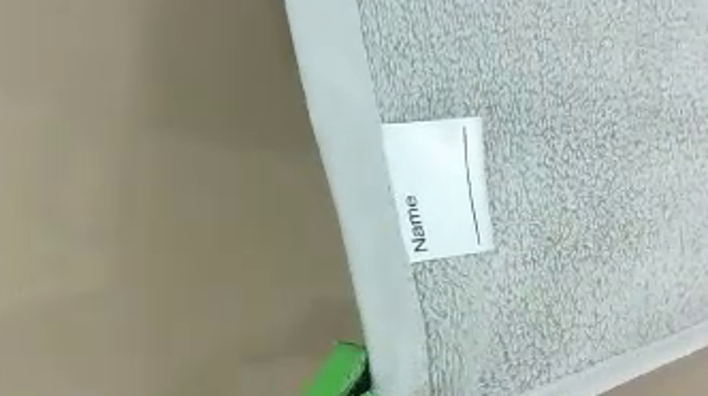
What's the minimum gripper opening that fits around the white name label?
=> approx. 2.7 cm
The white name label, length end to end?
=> approx. 3.9 cm
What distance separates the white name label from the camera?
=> approx. 21.4 cm
